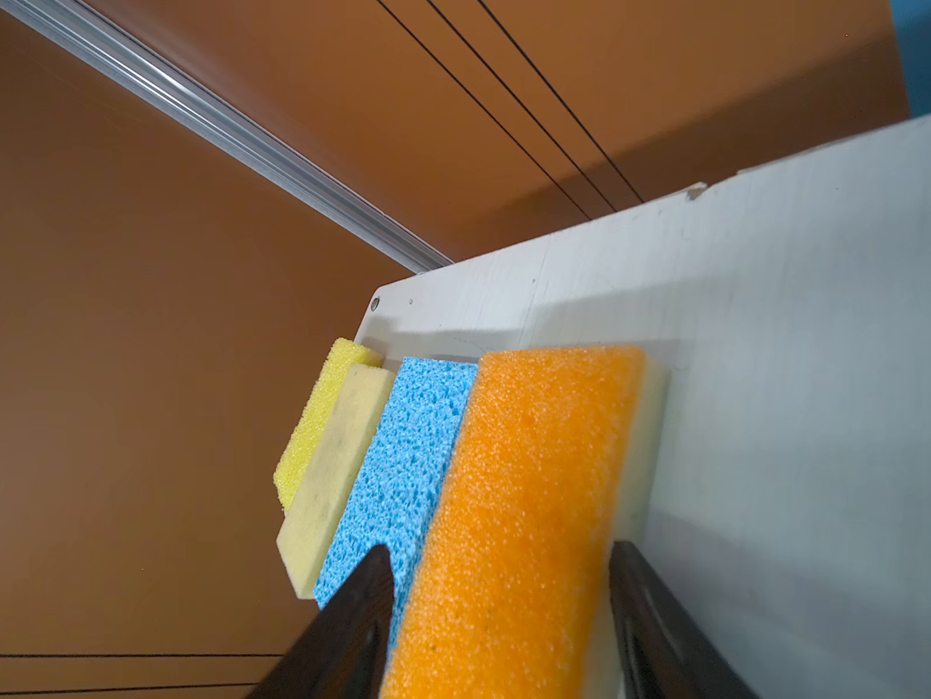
**Sorting objects by depth in ascending order, with depth measured from the camera, which comes last, the orange sponge located at (507, 629) or the blue sponge located at (394, 496)?**
The blue sponge

**Towing the orange sponge located at (507, 629) and the blue sponge located at (394, 496) away from the lens together, is the orange sponge located at (507, 629) the trailing one?**
Yes

